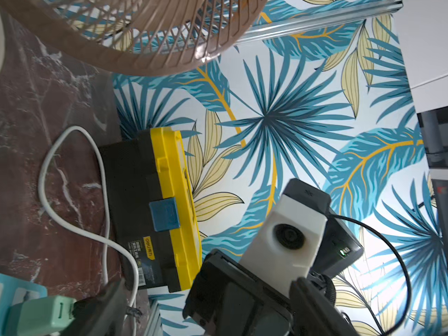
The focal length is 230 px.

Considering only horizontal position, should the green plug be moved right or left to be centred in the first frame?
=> right
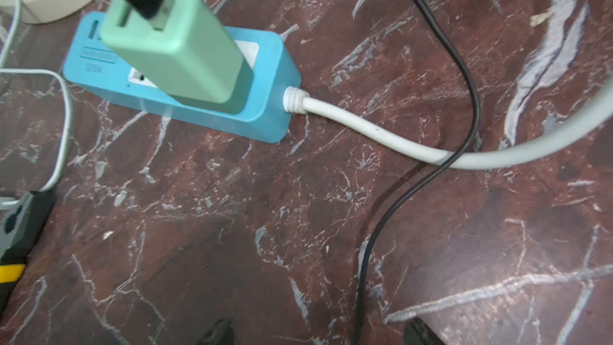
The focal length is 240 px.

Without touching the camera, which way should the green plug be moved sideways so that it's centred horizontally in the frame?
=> right
